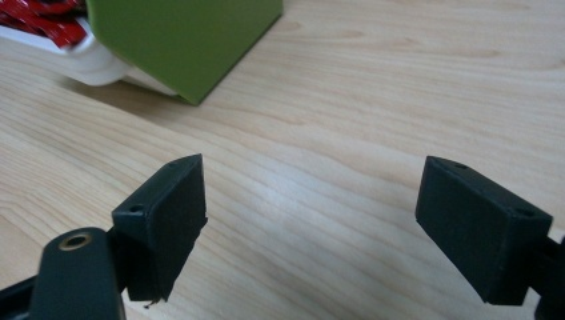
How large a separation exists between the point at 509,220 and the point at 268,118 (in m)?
0.13

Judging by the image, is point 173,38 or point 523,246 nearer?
point 523,246

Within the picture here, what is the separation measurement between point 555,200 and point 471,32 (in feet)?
0.41

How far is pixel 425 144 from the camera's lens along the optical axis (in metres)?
0.14

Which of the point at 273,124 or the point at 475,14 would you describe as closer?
the point at 273,124

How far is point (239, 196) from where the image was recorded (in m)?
0.14

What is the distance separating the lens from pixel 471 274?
0.240 ft

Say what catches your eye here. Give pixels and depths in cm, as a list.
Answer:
- green box (180,40): 15.7 cm

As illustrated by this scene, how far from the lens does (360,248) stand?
118 millimetres

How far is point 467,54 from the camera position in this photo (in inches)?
7.04

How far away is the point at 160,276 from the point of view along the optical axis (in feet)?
0.22

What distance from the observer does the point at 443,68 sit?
17.4 cm

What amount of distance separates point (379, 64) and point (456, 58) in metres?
0.05

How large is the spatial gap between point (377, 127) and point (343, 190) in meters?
0.04

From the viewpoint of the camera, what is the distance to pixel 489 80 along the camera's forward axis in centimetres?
16.2

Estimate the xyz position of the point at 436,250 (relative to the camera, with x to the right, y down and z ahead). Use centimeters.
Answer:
(6.1, 3.5, 11.3)

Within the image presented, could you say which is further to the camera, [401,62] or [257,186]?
[401,62]

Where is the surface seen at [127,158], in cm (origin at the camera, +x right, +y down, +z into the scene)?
(-9.0, -0.1, 16.9)
